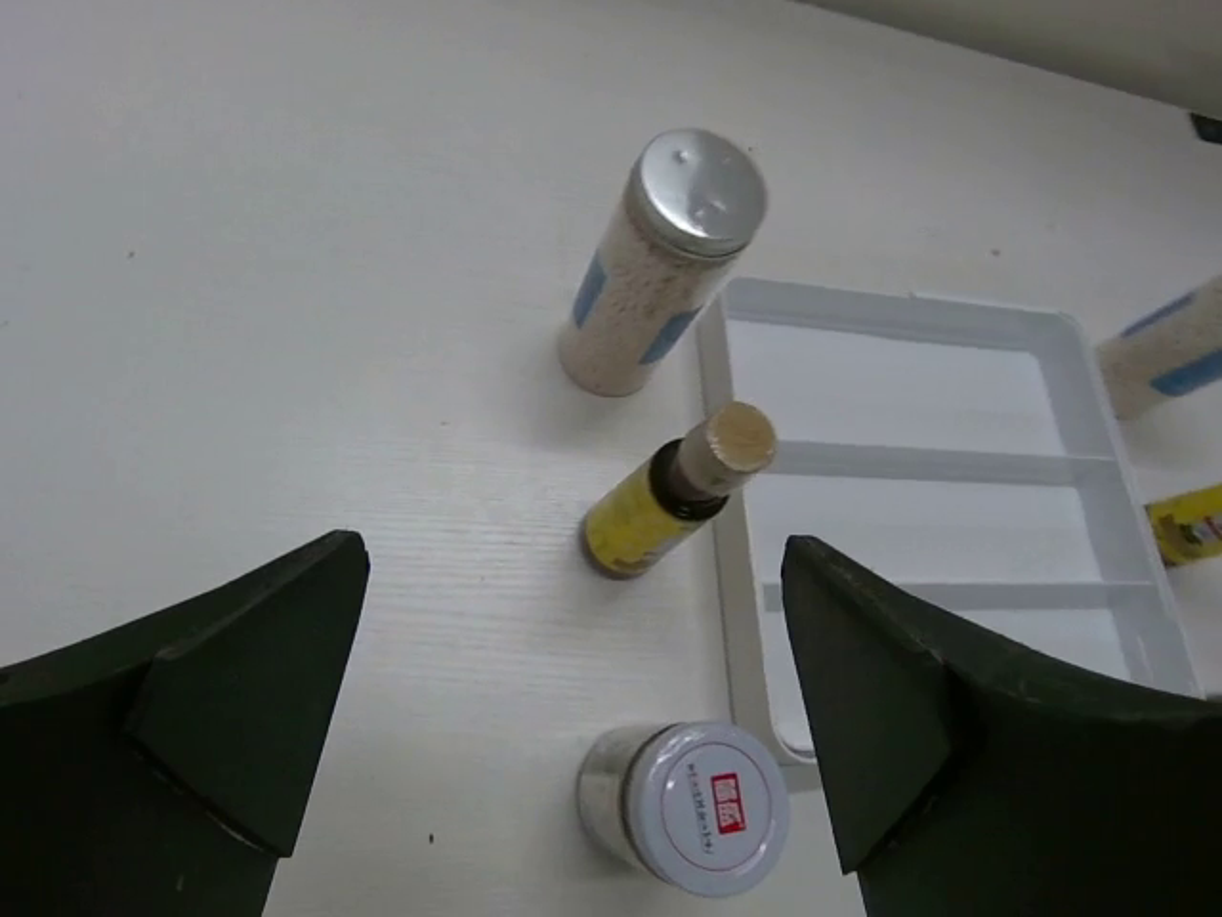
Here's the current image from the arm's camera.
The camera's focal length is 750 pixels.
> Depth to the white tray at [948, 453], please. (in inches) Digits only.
17.9
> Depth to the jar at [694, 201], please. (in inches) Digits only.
12.0
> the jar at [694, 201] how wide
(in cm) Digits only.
5.6
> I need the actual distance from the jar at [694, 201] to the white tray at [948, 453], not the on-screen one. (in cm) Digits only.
25.1
